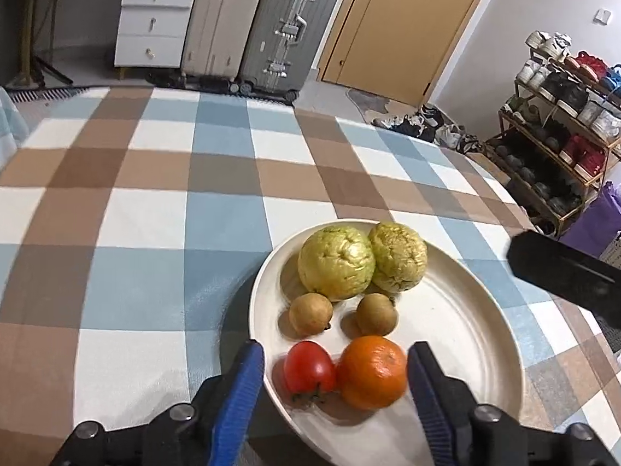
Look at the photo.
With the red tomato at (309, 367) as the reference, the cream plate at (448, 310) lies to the right in the picture.
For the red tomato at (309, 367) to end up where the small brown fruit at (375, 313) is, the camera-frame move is 1 in right, 1 in up and 2 in forward.
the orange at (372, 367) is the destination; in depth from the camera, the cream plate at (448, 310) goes closer
